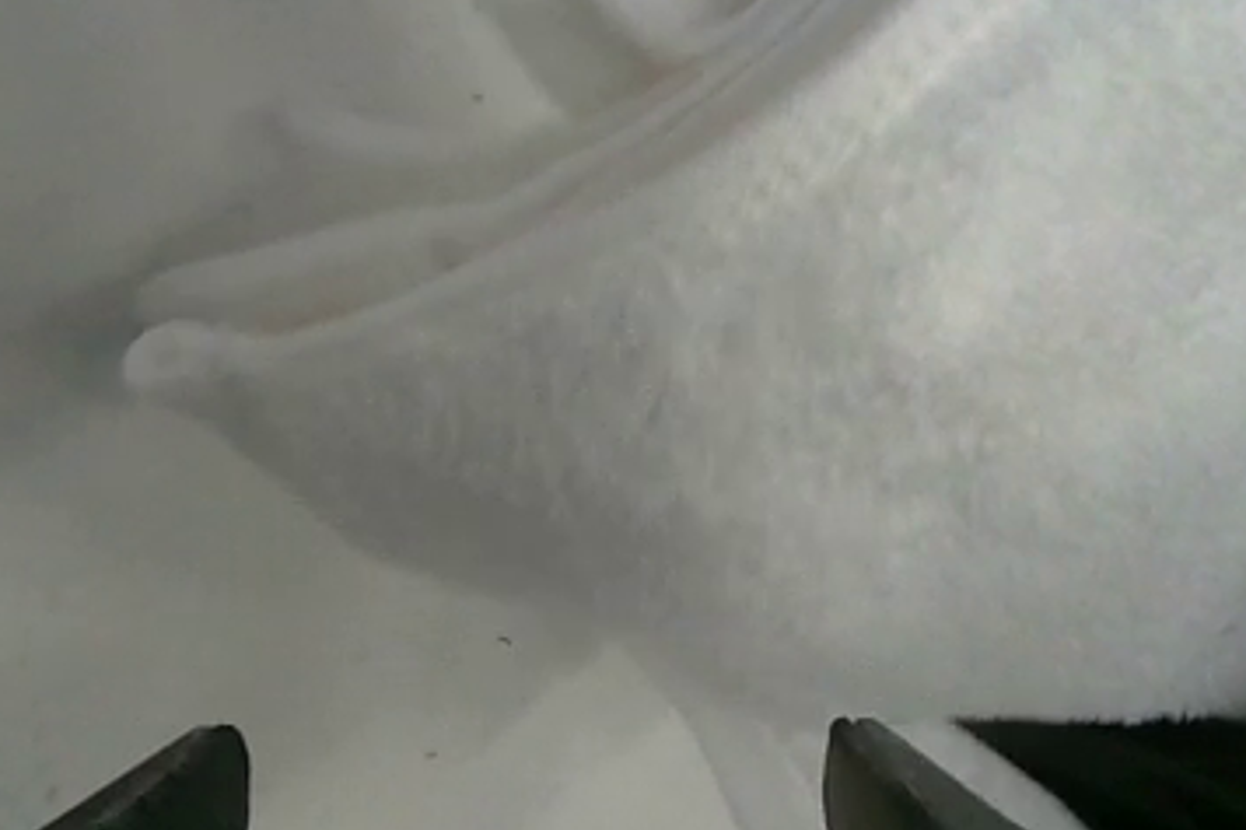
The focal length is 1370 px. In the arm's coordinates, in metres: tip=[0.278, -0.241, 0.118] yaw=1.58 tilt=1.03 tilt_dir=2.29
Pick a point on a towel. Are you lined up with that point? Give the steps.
Towel: pixel (866, 362)
Spot straight below the gripper: (6, 556)
Offset right in the picture ~ 0.031 m
Offset up in the picture ~ 0.040 m
Picture right, in the arm's axes = (cos(yaw), sin(yaw)) = (cos(1.58), sin(1.58)) = (-0.009, 1.000)
Picture up, in the arm's axes = (-sin(yaw), cos(yaw)) = (-1.000, -0.009)
Move = offset right * picture right + offset up * picture up = 0.031 * (-0.009, 1.000) + 0.040 * (-1.000, -0.009) = (-0.040, 0.031) m
New position = tip + move = (0.278, -0.241) + (-0.040, 0.031) = (0.238, -0.210) m
Length of the move = sqrt((-0.040)**2 + 0.031**2) = 0.051 m
Lined up (within 0.02 m)? 0.051 >= 0.02, so no
